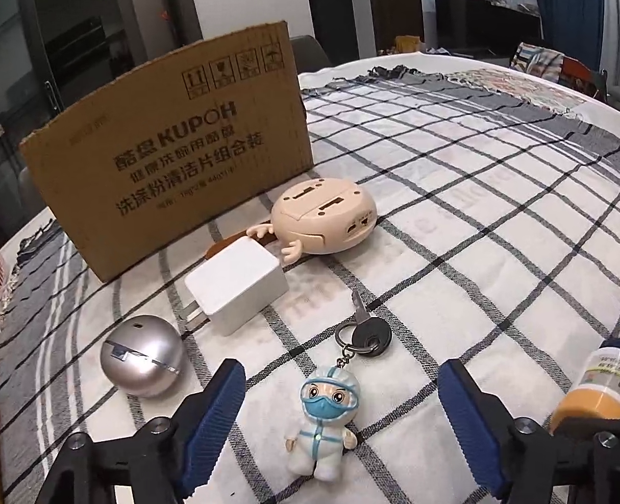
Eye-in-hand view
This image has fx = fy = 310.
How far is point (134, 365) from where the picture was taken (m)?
0.142 m

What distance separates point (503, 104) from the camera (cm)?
39.5 cm

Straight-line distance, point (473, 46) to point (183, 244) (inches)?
154.6 in

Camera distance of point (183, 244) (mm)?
257 mm

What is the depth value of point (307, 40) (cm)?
75.6 cm

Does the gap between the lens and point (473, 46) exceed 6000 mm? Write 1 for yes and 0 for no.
0

